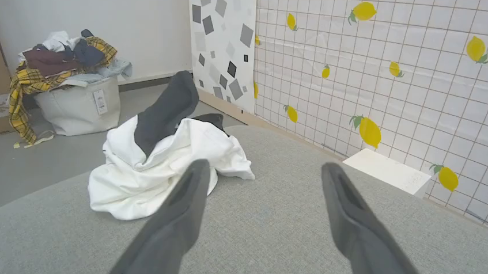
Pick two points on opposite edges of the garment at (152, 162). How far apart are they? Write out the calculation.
Physical size ≈ 18.2 cm
Endpoints: (88, 185), (226, 136)
Size in the image = √((226 − 88)² + (185 − 136)²) = 146 px
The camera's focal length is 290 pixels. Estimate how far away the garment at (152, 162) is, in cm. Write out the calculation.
Distance = focal length × physical size / size in the image = 290 × 18.2 / 146 = 36.2 cm
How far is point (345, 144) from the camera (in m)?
1.039
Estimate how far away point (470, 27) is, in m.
0.668
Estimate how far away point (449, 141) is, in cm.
77.4
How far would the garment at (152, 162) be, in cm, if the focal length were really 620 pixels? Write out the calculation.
Distance = focal length × physical size / size in the image = 620 × 18.2 / 146 = 77.3 cm
